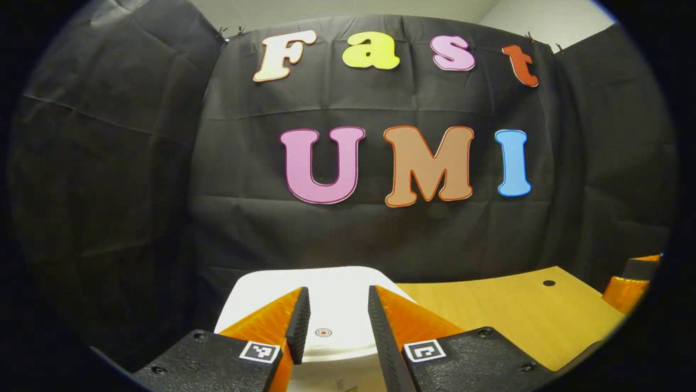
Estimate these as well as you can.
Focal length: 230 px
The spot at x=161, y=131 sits 52 centimetres from the camera.
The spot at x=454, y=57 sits 67 centimetres from the camera.
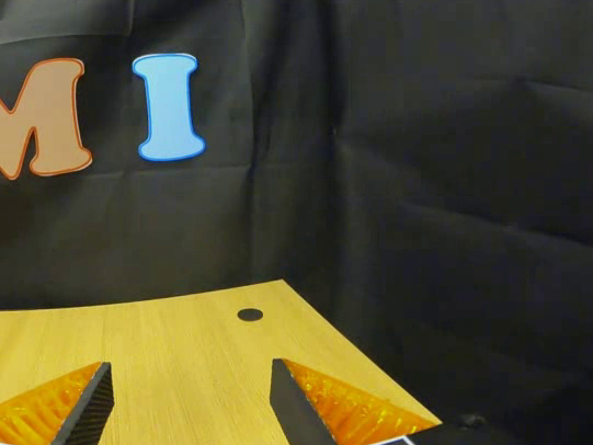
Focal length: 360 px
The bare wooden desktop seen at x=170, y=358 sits 57 centimetres from the camera.
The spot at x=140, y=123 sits 75 centimetres from the camera.
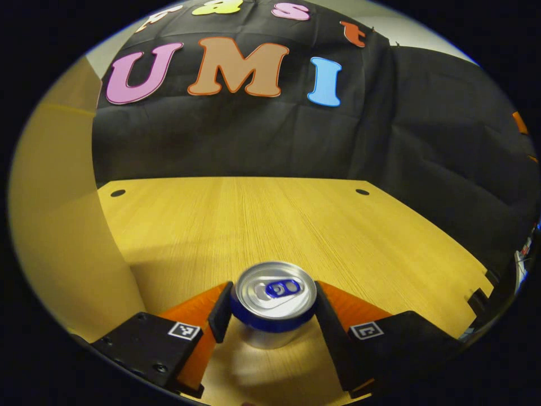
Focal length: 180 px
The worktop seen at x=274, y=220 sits 37 centimetres from the camera.
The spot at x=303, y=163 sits 74 centimetres from the camera.
